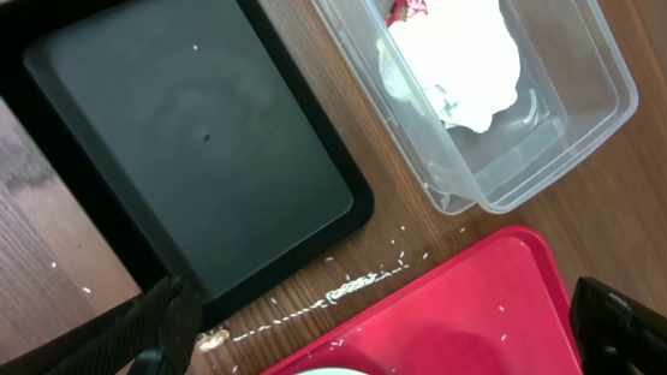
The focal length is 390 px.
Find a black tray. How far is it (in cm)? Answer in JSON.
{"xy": [204, 165], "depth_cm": 33.2}
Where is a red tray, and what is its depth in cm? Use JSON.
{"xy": [476, 320], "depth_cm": 40.5}
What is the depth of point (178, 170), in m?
0.33
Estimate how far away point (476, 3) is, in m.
0.37
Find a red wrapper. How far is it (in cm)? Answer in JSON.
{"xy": [410, 4], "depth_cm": 36.2}
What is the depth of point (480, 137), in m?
0.41
